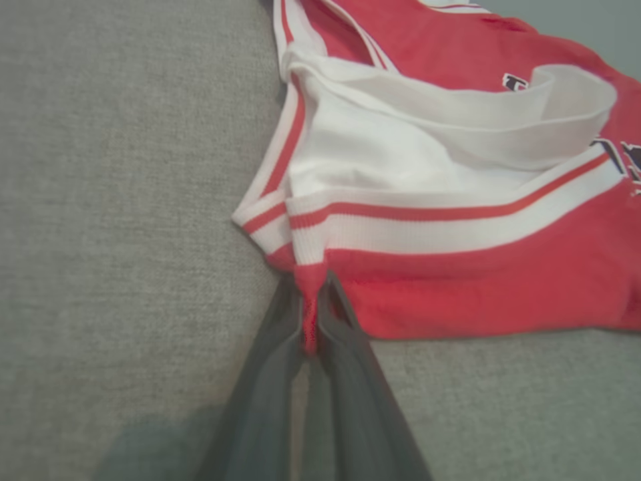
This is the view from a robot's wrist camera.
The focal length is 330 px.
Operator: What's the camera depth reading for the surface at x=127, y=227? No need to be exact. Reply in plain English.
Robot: Somewhere near 3 in.
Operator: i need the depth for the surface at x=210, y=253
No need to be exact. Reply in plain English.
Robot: Roughly 4 in from the viewpoint.
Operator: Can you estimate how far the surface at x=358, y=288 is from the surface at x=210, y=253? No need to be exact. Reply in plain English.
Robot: Roughly 2 in in a straight line.
